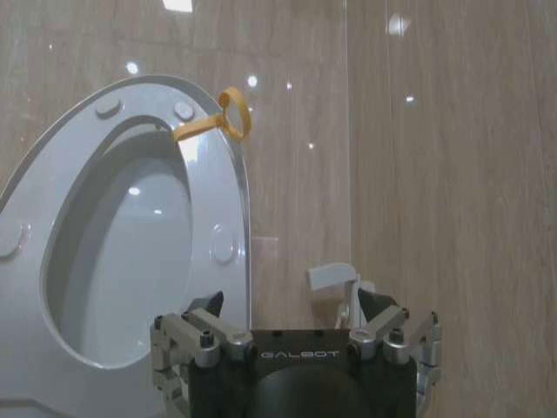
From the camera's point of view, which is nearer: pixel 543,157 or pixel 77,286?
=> Should be pixel 543,157.
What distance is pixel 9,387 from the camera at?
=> About 35.6 centimetres from the camera.
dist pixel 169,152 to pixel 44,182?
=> 18.8 centimetres
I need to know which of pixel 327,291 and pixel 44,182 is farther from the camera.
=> Pixel 327,291 is deeper.
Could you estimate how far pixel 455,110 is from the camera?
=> About 41.3 centimetres from the camera.
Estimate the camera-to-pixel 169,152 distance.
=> About 51.8 centimetres.
